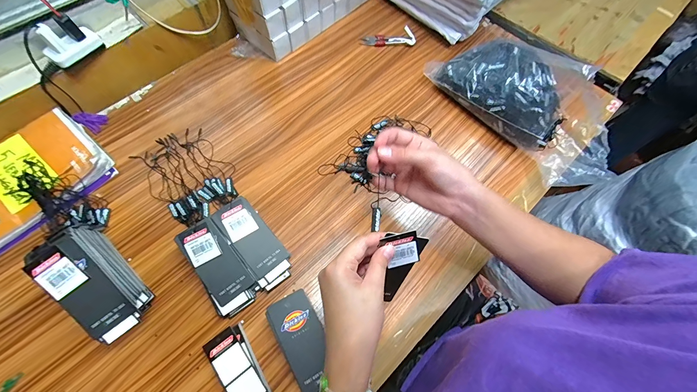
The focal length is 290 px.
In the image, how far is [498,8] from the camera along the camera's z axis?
614 millimetres

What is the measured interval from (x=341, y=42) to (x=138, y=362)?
0.61 m

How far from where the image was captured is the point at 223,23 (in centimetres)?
57.1

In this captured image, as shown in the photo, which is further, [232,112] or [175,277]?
[232,112]

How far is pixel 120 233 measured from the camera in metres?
0.42

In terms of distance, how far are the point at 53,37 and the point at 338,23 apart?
46.2 cm

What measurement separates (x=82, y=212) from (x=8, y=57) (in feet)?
0.85

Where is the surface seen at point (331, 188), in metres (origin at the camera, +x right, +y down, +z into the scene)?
(-0.027, -0.012, 0.456)

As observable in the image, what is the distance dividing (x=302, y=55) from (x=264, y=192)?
30.3 cm

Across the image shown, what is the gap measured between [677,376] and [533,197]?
32.3 cm

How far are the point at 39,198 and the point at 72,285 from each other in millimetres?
193

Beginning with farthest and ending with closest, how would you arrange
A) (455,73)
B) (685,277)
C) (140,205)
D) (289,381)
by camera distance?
1. (455,73)
2. (140,205)
3. (289,381)
4. (685,277)

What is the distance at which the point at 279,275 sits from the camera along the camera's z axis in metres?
0.39

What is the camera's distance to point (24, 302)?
1.272 feet

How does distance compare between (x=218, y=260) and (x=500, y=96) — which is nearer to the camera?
(x=218, y=260)

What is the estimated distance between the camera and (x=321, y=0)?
542 mm

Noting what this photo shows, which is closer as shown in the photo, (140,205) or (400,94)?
(140,205)

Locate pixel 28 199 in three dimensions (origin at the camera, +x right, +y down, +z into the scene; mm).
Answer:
(-457, 6, 420)

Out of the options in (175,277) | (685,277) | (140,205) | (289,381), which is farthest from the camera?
(140,205)

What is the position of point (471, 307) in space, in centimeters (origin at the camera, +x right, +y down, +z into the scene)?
(19.6, 17.7, 46.7)

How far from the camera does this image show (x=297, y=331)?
34.7 centimetres

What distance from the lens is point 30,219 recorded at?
1.335 ft

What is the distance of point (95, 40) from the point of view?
17.90 inches
